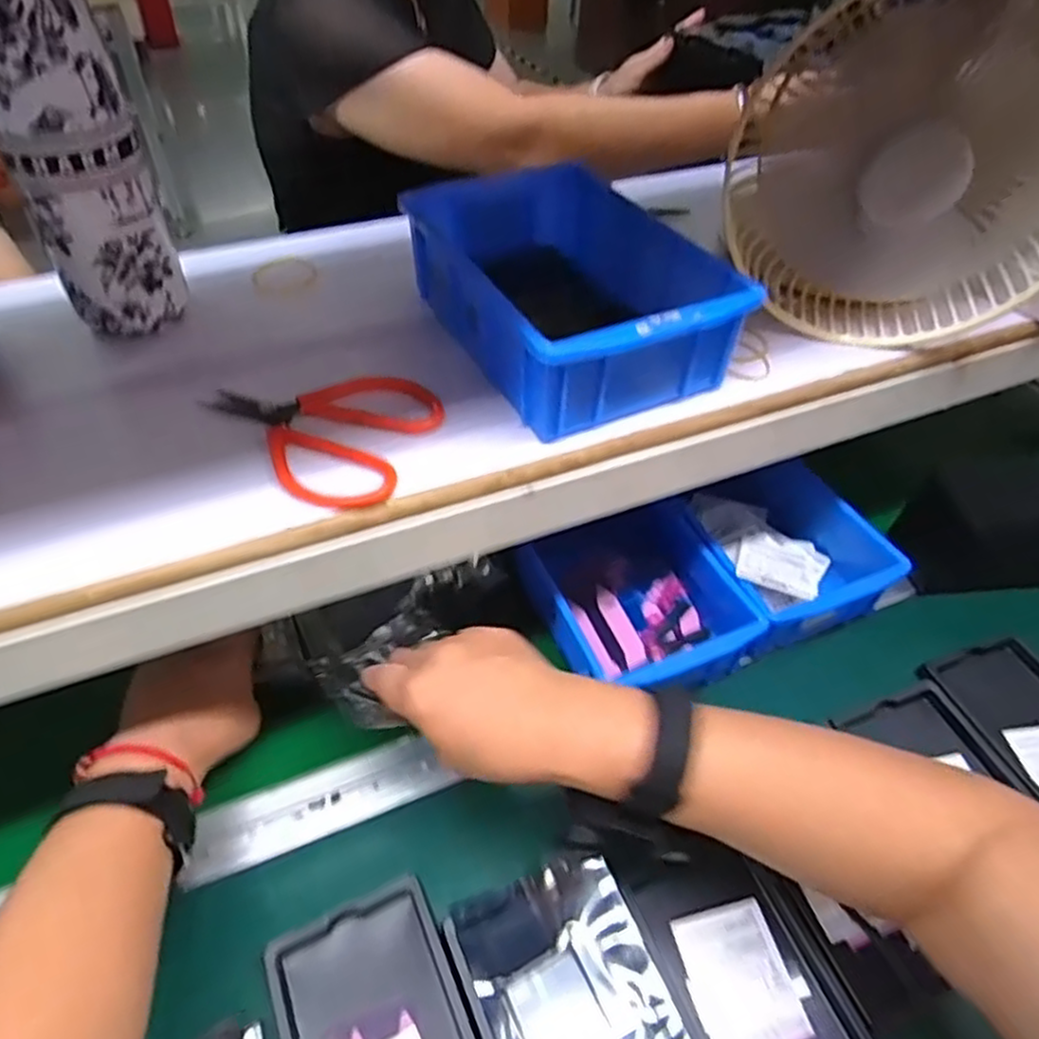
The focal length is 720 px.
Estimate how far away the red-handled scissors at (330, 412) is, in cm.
37.8
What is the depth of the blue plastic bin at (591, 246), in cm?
42.8
